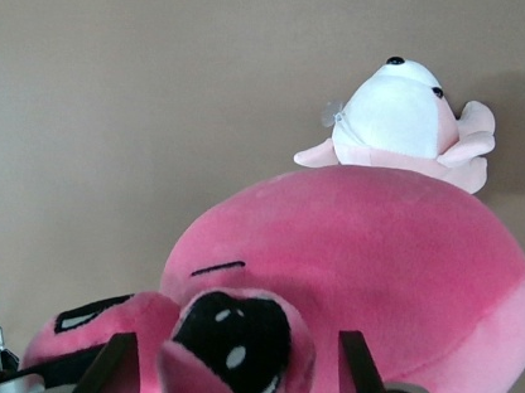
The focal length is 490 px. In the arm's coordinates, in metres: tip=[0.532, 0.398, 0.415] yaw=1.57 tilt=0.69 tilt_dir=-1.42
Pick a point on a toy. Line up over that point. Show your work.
Toy: pixel (369, 258)
Spot straight below the gripper: (237, 350)
Offset right in the picture ≈ 0.023 m
Offset up in the picture ≈ 0.023 m
Picture right, in the arm's axes = (cos(yaw), sin(yaw)) = (cos(1.57), sin(1.57)) = (0.001, 1.000)
Picture up, in the arm's axes = (-sin(yaw), cos(yaw)) = (-1.000, 0.001)
Move = offset right × picture right + offset up × picture up = 0.023 × (0.001, 1.000) + 0.023 × (-1.000, 0.001) = (-0.023, 0.023) m
New position = tip + move = (0.532, 0.398) + (-0.023, 0.023) = (0.509, 0.421) m
Length of the move = √((-0.023)² + 0.023²) = 0.033 m
Already lined up (within 0.02 m)? 0.033 ≥ 0.02, so no
